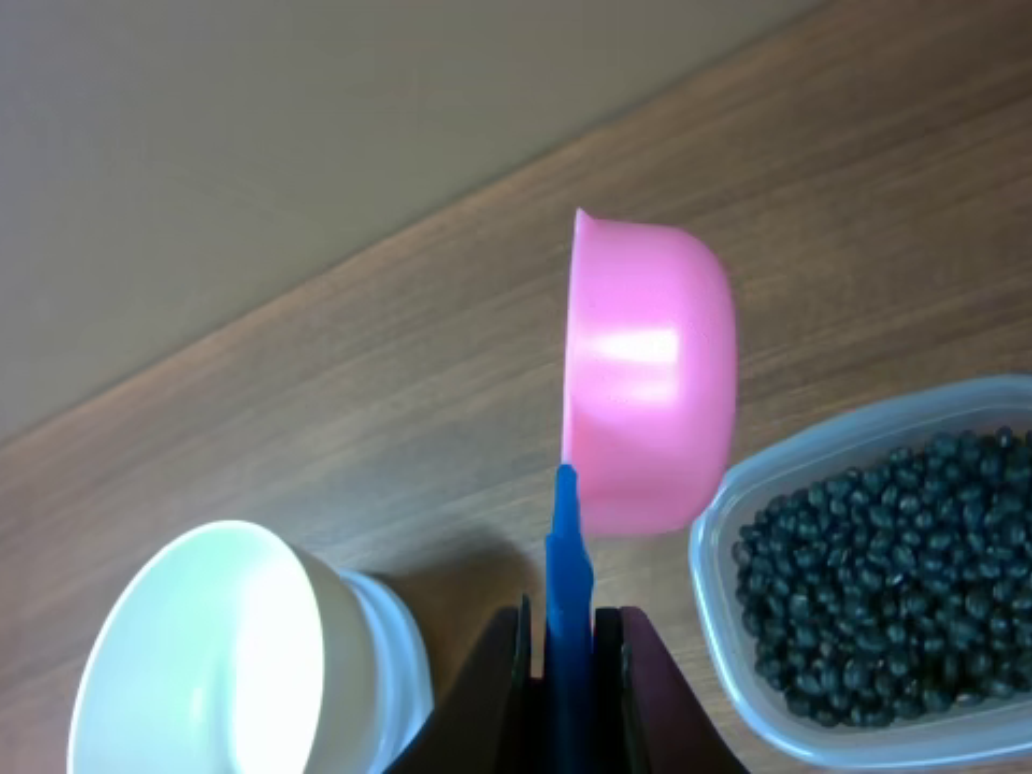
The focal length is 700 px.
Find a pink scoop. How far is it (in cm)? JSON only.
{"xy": [650, 321], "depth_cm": 12.9}
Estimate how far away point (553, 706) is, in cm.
7.6
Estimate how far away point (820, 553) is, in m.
0.280
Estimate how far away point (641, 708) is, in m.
0.066
